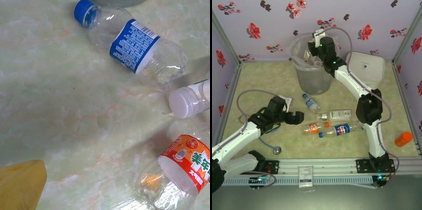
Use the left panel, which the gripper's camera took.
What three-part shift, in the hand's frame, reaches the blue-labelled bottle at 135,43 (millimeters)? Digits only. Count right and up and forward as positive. 4, 38, 135
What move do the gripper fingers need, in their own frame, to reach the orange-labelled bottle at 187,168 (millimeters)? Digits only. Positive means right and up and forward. 60, -74, 57
